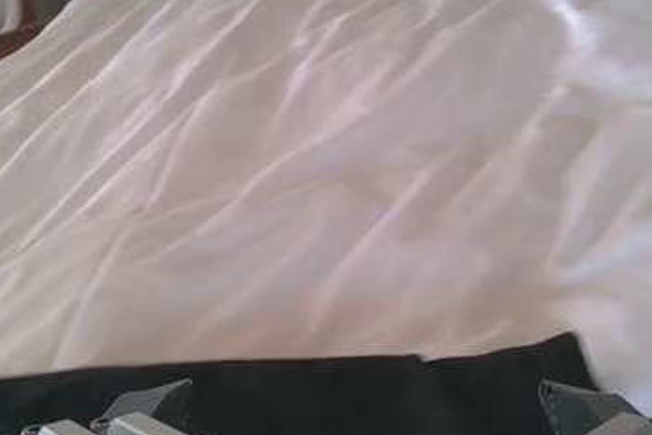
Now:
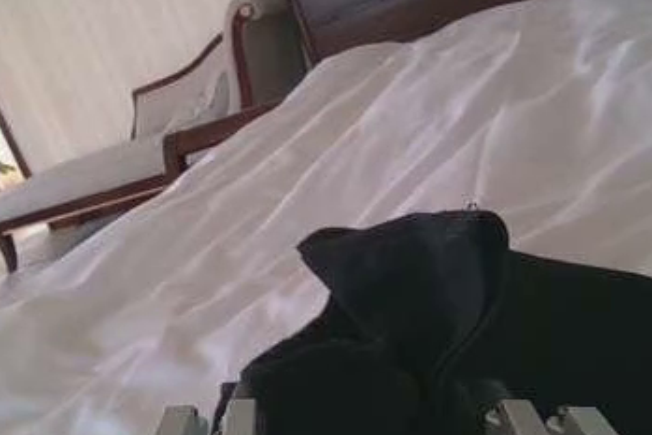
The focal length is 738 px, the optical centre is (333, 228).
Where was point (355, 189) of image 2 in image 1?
[68, 164]
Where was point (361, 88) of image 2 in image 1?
[114, 29]
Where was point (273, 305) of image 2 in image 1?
out of view
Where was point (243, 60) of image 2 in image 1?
out of view
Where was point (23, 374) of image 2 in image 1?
out of view
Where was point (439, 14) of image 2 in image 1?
out of view
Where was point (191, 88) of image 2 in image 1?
out of view
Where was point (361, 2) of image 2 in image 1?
out of view
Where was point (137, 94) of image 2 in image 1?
out of view
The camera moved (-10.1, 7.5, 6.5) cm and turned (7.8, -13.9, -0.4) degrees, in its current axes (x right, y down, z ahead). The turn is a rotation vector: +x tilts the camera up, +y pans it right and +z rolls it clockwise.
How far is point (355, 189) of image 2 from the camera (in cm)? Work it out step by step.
Match in image 1: (68, 164)
Lens distortion: small
Without the rotation = (68, 164) rotated by (-7.8, 13.9, 0.4) degrees = (258, 265)
Parallax in x = 258 − 355 = -97 px
Pixels from centre = 258 − 333 = -75 px
Depth = (focal length × move right − pixels from centre × move ahead) ÷ parallax = (738 × (-10.1) − (-75) × 6.5) ÷ (-97) = (-7453.8 − (-487.5)) ÷ (-97) = -6966.3 ÷ (-97) = 71.8 cm
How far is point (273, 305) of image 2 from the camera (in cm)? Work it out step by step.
Match in image 1: out of view, so can't triangulate
Depth by eye ≈ 50.0 cm
